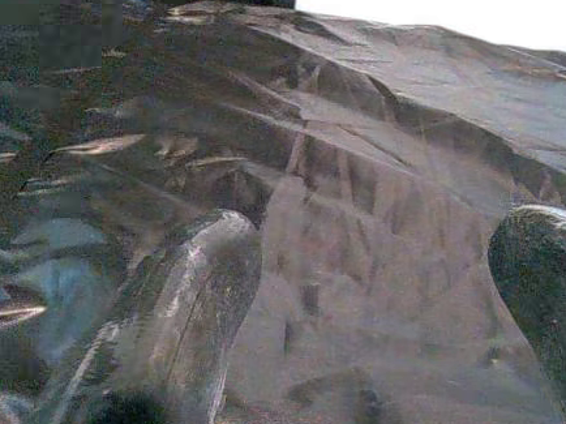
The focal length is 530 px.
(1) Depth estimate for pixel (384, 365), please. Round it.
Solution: About 0.19 m.
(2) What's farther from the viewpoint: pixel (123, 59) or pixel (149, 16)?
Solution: Pixel (149, 16).
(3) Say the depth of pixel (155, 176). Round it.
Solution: About 0.29 m.
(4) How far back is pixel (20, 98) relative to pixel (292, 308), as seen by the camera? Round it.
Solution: About 0.15 m.
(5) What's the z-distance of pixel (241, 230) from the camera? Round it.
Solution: About 0.10 m.
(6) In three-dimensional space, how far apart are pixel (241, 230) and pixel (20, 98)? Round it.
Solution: About 0.32 m.
